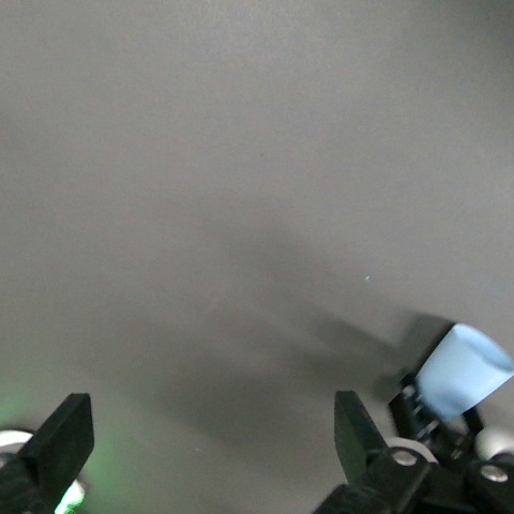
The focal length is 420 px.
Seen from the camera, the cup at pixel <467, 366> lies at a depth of 43.8cm.
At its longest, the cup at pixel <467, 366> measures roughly 10.8cm.
